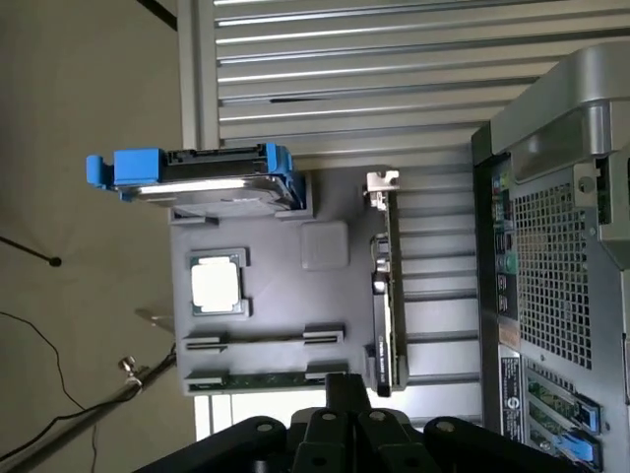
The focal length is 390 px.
Who's closer to the camera, the grey parts tray located at x=325, y=246 or the spot at pixel x=311, y=345? Answer in JSON.
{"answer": "grey parts tray located at x=325, y=246"}

So which is further, the ram located at x=258, y=378 or the green expansion card located at x=386, y=287? Answer in JSON.
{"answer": "ram"}

Which is at a greater distance from the camera, the spot at pixel x=445, y=173 or the blue caddy located at x=202, y=183? Answer in JSON.
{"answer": "spot at pixel x=445, y=173"}

Given the spot at pixel x=26, y=415 and the spot at pixel x=409, y=172, return the one closer to the camera. Answer in JSON.
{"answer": "spot at pixel x=409, y=172"}

Check whether the distance from the camera to the CPU chip located at x=214, y=287 is below 60 cm. Answer in JSON.
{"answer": true}

What distance separates the spot at pixel x=597, y=92 from the camera? (in cm) Round it. Answer in JSON.
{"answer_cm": 20}

The spot at pixel x=356, y=288 is how far from the camera? (in cm) Round it. Answer in JSON.
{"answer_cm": 36}

Tell me the distance from the viewpoint to the spot at pixel x=339, y=138. (in cm) Round it. Answer in JSON.
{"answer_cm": 38}

